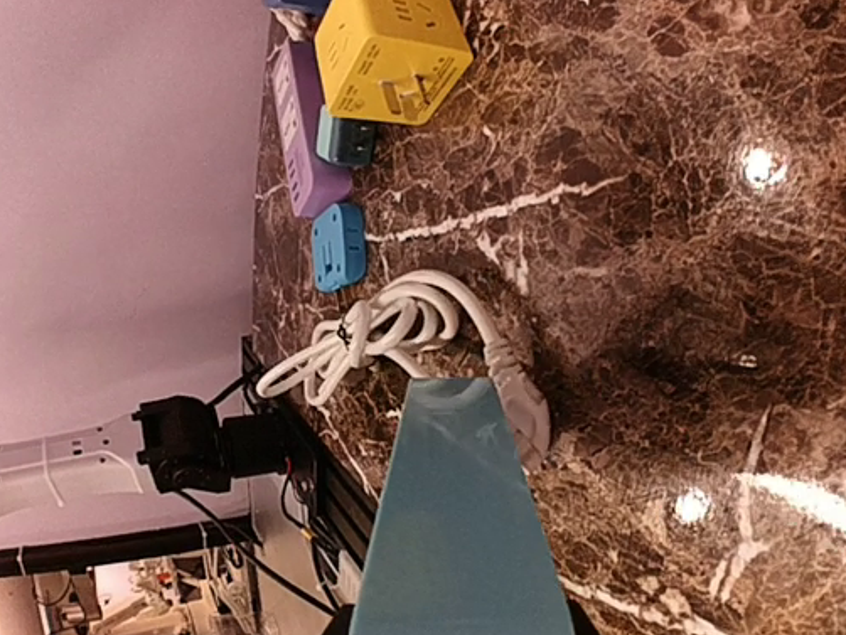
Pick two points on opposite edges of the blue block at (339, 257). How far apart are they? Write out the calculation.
Actual size: about 5.7 cm
Edge pixels: (336, 205), (342, 287)
Apparent size = sqrt((342 - 336)^2 + (287 - 205)^2) = 82 px
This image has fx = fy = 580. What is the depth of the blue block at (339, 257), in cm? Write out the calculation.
Depth = focal length * actual size / apparent size = 580 * 5.7 / 82 = 40.3 cm
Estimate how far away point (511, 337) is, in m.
0.263
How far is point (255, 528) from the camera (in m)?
0.786
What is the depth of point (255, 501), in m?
0.761
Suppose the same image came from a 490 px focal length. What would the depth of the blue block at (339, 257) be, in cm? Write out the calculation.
Depth = focal length * actual size / apparent size = 490 * 5.7 / 82 = 34.1 cm
